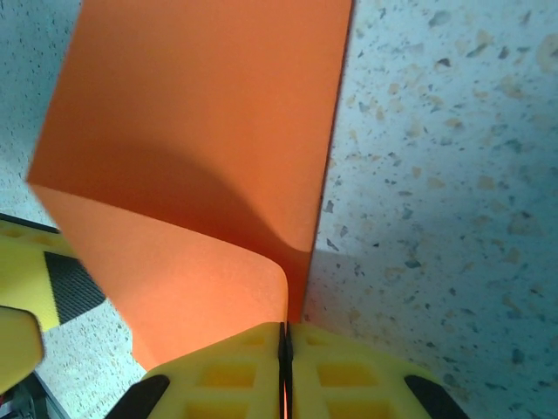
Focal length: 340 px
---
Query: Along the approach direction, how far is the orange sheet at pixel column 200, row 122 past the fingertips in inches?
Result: 1.5 in
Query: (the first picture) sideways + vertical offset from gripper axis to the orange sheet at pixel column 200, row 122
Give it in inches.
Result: Left by 1.0 in, up by 2.0 in
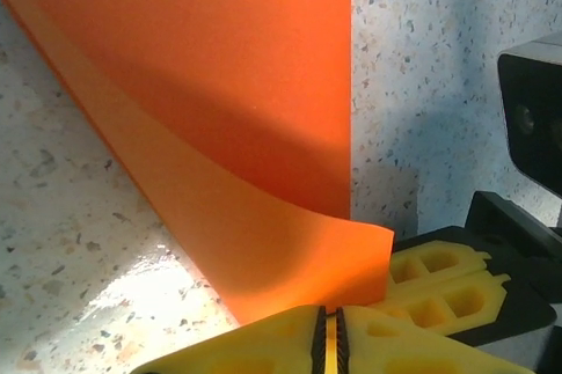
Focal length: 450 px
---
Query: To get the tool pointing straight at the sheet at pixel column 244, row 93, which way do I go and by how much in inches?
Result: Left by 0.8 in, up by 1.6 in
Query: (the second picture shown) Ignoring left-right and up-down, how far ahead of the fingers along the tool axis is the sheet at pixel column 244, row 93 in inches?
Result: 1.1 in
